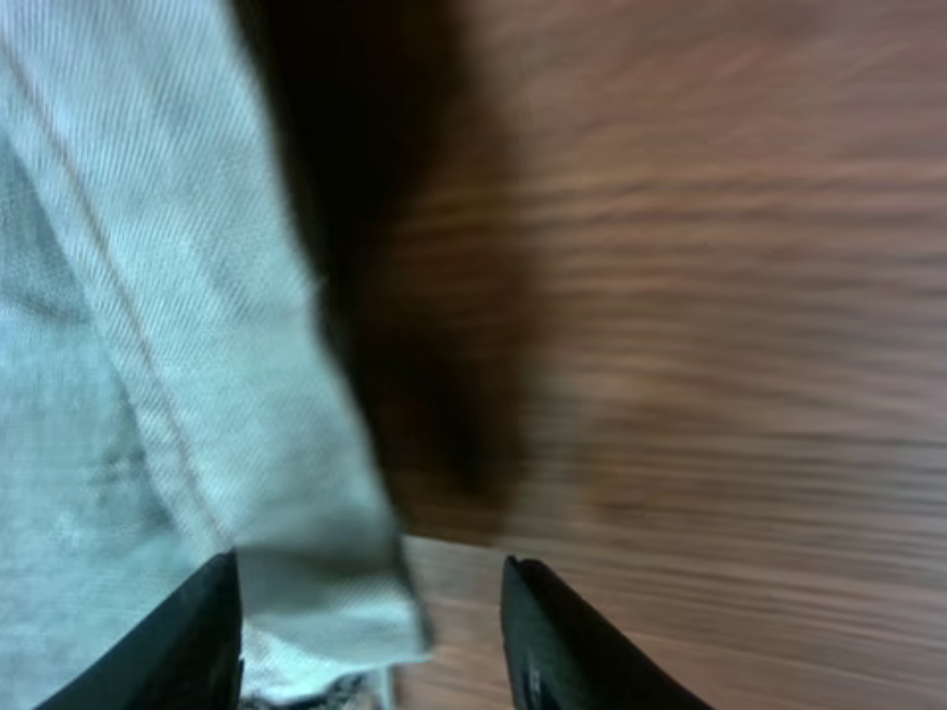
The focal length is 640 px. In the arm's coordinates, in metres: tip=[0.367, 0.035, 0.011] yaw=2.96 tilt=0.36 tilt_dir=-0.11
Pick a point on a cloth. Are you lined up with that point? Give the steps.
Cloth: at (58, 407)
Going straight down, the gripper lands at: (399, 560)
Gap right in the picture ≈ -0.075 m
Gap up in the picture ≈ 0.008 m
Picture right, in the arm's axes = (cos(yaw), sin(yaw)) = (cos(2.96), sin(2.96)) = (-0.984, 0.181)
Picture up, in the arm's axes = (-sin(yaw), cos(yaw)) = (-0.181, -0.984)
Move = gap right × picture right + gap up × picture up = -0.075 × (-0.984, 0.181) + 0.008 × (-0.181, -0.984) = (0.072, -0.021) m
Target = tip + move = (0.367, 0.035) + (0.072, -0.021) = (0.439, 0.014) m
Distance to move = √(0.072² + (-0.021)²) = 0.075 m
Lined up (within 0.02 m)? 0.075 ≥ 0.02, so no
